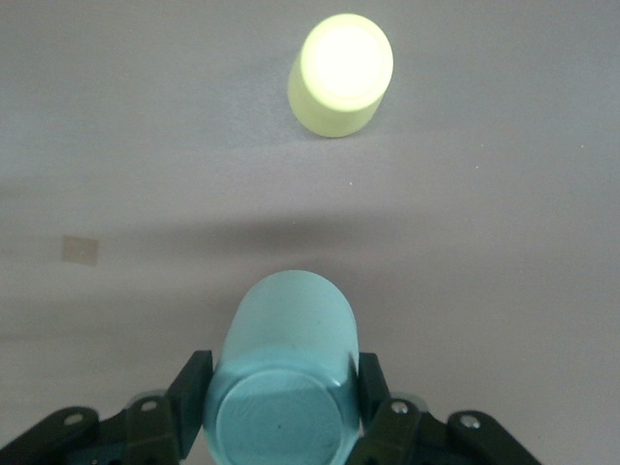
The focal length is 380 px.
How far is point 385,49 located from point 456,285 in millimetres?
212

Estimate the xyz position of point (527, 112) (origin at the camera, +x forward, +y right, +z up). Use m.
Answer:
(0.314, 0.182, 0.103)

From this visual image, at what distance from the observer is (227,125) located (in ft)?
1.001

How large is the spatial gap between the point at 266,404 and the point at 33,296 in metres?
0.295

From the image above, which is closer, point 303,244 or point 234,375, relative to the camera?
point 234,375

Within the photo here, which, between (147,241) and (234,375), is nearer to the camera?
(234,375)

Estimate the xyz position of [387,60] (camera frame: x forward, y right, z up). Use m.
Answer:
(0.225, 0.045, 0.105)

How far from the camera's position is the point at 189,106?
0.301 m

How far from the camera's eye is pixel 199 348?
337 mm

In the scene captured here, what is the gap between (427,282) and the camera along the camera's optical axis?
0.336 metres

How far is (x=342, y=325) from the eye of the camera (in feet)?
0.574

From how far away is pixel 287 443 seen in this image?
0.439 ft

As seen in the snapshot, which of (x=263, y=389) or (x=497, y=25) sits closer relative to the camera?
(x=263, y=389)

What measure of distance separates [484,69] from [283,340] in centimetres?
28.6

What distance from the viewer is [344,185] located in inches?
12.51

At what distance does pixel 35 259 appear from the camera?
316 millimetres

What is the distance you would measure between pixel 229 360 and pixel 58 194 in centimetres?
25.9

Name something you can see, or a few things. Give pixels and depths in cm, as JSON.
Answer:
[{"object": "mint cup", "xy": [283, 387], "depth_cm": 13.2}]
